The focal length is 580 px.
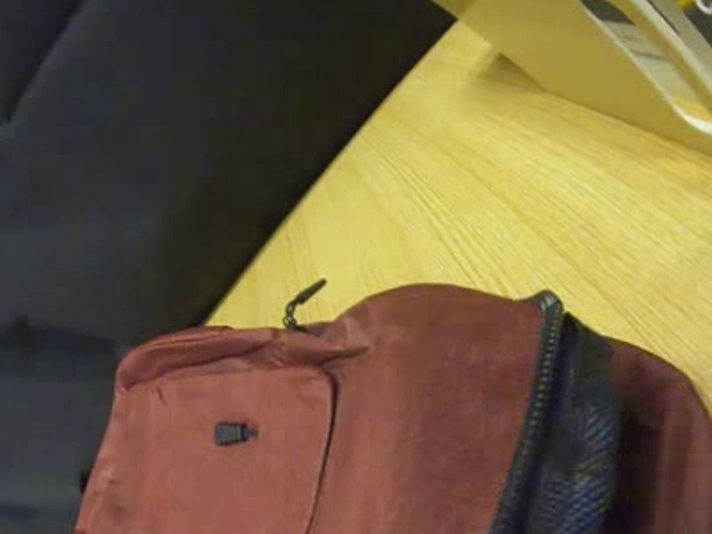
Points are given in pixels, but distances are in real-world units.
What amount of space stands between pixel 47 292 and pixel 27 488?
0.967ft

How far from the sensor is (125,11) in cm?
42.5

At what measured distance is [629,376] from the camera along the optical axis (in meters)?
0.174

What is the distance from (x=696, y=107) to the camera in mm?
214

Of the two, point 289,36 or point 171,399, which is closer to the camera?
point 171,399

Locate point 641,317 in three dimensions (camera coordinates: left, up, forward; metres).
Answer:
(-0.123, -0.020, 0.223)

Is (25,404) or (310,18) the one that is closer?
(310,18)

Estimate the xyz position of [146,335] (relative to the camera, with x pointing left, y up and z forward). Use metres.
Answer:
(0.262, -0.094, 0.675)

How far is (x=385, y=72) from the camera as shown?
1.824 feet

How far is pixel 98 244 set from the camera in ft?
1.879

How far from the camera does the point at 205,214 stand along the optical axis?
589 millimetres

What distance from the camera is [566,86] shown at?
308mm

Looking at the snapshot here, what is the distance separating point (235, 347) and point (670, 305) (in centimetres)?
22.9

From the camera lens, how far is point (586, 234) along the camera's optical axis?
0.275 m

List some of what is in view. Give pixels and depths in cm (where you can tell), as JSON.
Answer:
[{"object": "white bookshelf", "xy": [570, 20], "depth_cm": 19.6}, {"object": "maroon schoolbag", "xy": [392, 483]}]

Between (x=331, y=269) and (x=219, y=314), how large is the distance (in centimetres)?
23.1

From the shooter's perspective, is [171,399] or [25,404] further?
[25,404]

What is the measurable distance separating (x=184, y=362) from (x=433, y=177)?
9.30 inches
